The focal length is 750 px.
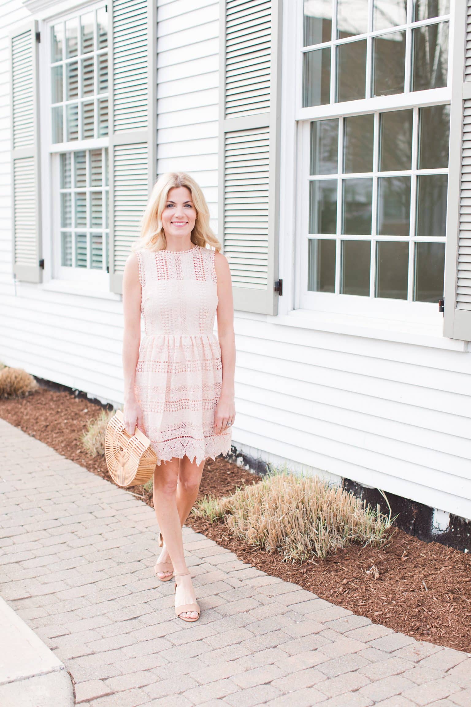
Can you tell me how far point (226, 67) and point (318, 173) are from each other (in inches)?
39.2

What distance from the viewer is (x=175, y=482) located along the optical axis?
3.30 m

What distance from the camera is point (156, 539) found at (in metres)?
4.12

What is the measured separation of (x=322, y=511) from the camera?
3.95m

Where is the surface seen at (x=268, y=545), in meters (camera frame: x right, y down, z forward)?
(0.17, 0.99, 3.90)

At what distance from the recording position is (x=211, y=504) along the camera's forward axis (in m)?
4.36

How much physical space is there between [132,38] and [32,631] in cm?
462

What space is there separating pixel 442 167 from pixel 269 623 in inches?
137

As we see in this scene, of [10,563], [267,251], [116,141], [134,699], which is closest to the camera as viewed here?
[134,699]

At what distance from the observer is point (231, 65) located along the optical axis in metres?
4.88

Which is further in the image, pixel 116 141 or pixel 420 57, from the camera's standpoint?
pixel 116 141

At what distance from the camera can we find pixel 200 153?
542cm

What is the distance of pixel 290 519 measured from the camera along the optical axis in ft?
12.8

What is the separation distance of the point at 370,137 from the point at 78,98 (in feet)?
11.4

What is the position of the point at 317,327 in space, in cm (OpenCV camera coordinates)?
(48, -15, 441)

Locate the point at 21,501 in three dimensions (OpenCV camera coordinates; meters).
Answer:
(-1.34, 0.93, 4.71)

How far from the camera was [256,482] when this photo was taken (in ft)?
16.3

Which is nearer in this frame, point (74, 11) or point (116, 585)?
point (116, 585)

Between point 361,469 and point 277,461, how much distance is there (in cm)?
79

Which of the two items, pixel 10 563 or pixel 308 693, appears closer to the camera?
pixel 308 693

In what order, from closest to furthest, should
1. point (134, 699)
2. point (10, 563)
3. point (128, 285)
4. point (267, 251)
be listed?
1. point (134, 699)
2. point (128, 285)
3. point (10, 563)
4. point (267, 251)

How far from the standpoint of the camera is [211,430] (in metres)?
3.33

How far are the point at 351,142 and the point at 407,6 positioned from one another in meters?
1.15
